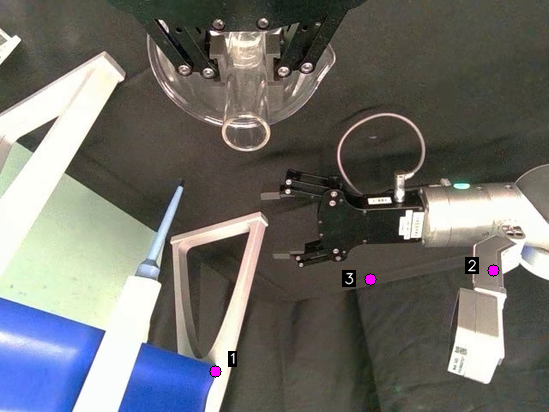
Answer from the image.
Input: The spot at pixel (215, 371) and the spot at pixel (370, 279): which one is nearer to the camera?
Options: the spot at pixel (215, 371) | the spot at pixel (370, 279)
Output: the spot at pixel (215, 371)
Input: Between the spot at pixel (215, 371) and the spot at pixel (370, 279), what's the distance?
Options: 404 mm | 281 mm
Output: 404 mm
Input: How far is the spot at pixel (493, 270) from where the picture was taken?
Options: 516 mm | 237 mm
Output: 237 mm
